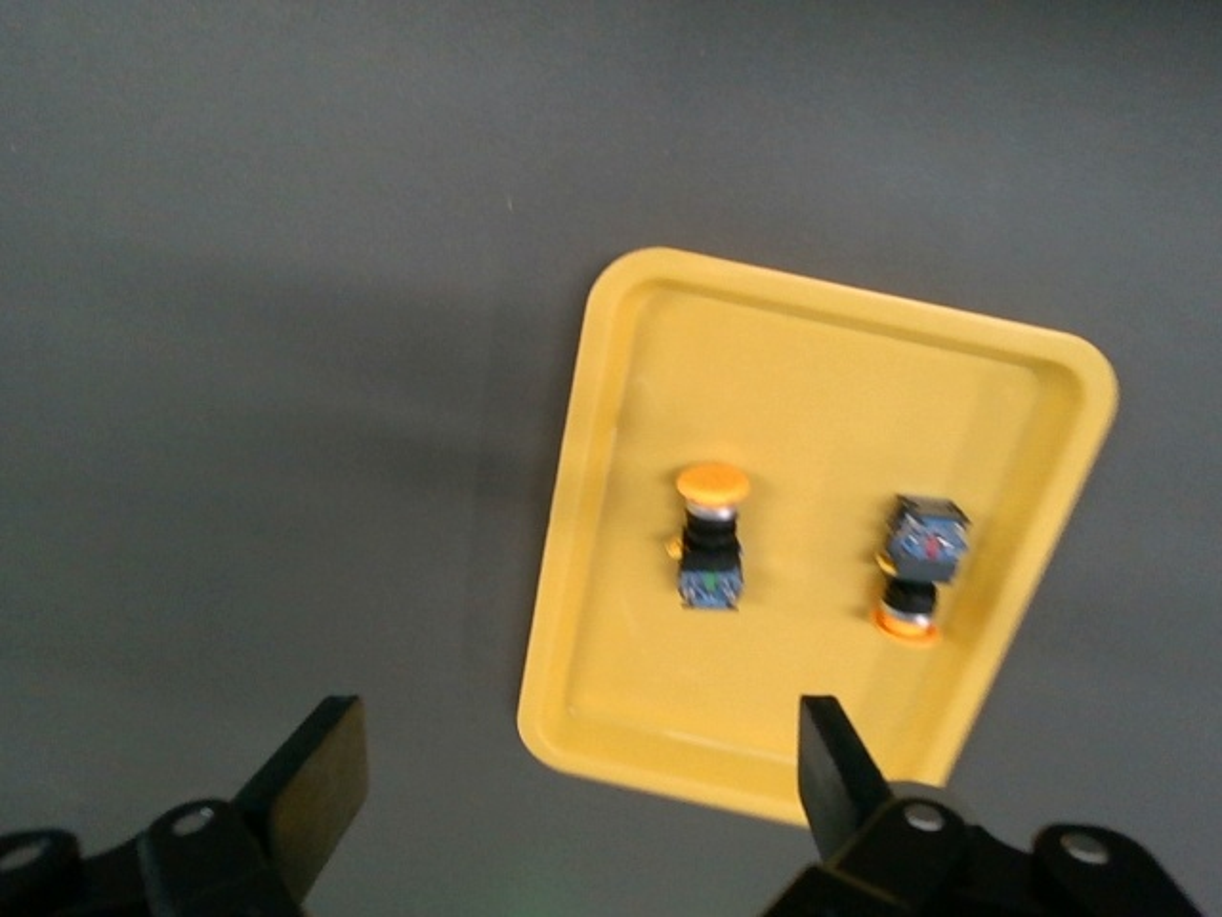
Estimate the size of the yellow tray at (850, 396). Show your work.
Physical span ≈ 26.8 cm
Edge pixels: (554, 498), (1029, 599)
Apparent span = sqrt((1029 - 554)^2 + (599 - 498)^2) = 486 px
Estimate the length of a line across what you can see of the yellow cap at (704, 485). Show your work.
Physical span ≈ 3.9 cm
Edge pixels: (676, 485), (749, 485)
Apparent span = 749 - 676 = 73 px
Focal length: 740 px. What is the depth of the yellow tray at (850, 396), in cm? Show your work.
Depth = focal length * physical span / apparent span = 740 * 26.8 / 486 = 40.8 cm
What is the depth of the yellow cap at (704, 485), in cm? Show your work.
Depth = focal length * physical span / apparent span = 740 * 3.9 / 73 = 39.5 cm
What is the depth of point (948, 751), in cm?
44.5
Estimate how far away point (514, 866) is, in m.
0.552
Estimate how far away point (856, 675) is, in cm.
46.2
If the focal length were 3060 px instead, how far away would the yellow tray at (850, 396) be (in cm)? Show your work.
Depth = focal length * physical span / apparent span = 3060 * 26.8 / 486 = 168.7 cm
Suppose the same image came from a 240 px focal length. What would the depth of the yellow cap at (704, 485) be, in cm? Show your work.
Depth = focal length * physical span / apparent span = 240 * 3.9 / 73 = 12.8 cm
